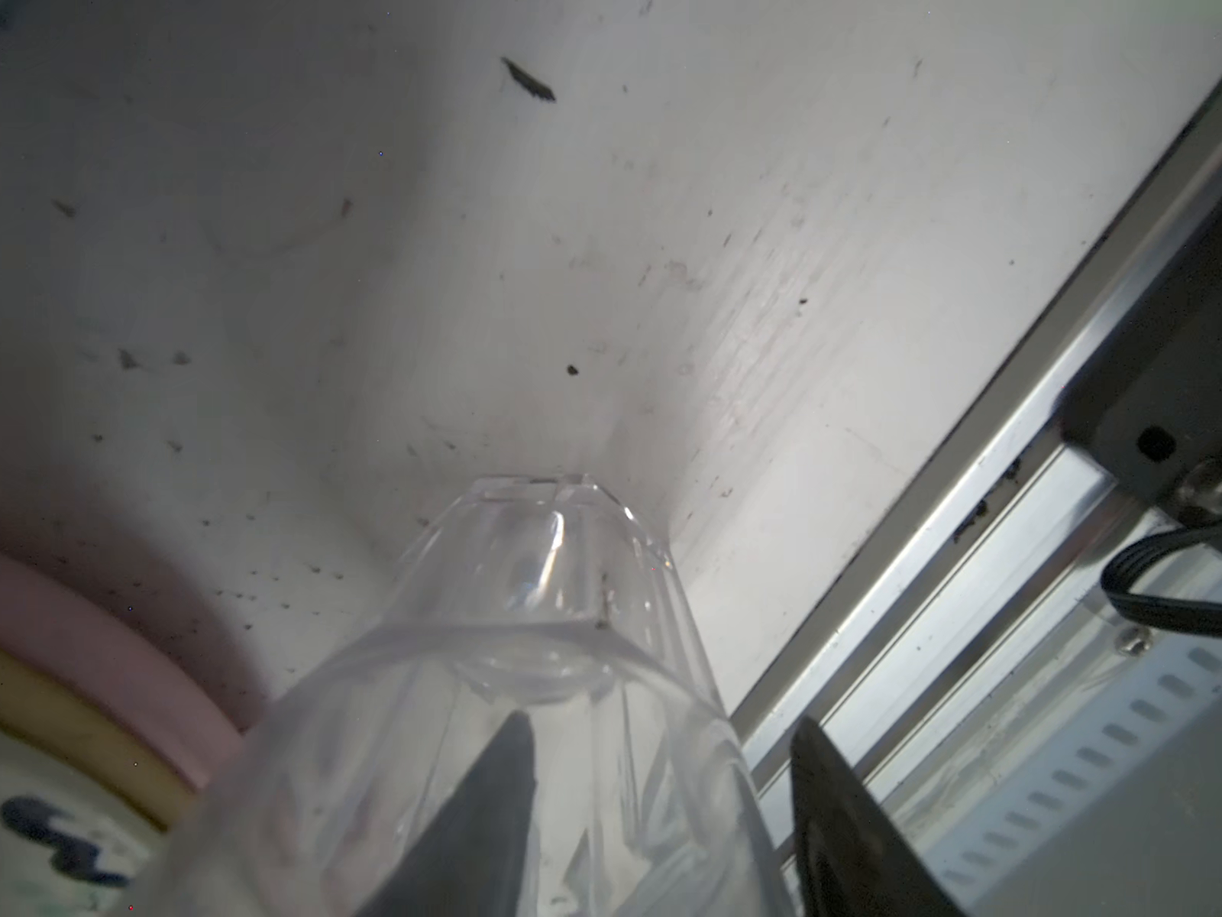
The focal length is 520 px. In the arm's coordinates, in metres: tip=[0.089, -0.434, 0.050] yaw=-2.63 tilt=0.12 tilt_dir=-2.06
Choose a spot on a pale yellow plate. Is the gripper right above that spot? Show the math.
Pale yellow plate: pixel (47, 698)
Where the gripper would land: (638, 597)
Error right in the image ≈ -0.101 m
Error up in the image ≈ 0.014 m (measured in the arm's xy plane; from this camera angle, the point appears below the landing spot)
Image right, in the arm's axes = (cos(yaw), sin(yaw)) = (cos(-2.63), sin(-2.63)) = (-0.872, -0.490)
Image up, in the arm's axes = (-sin(yaw), cos(yaw)) = (0.490, -0.872)
Move = error right × image right + error up × image up = -0.101 × (-0.872, -0.490) + 0.014 × (0.490, -0.872) = (0.095, 0.037) m
Target = tip + move = (0.089, -0.434) + (0.095, 0.037) = (0.184, -0.397) m
Length of the move = √(0.095² + 0.037²) = 0.102 m
Lined up (within 0.02 m)? 0.102 ≥ 0.02, so no
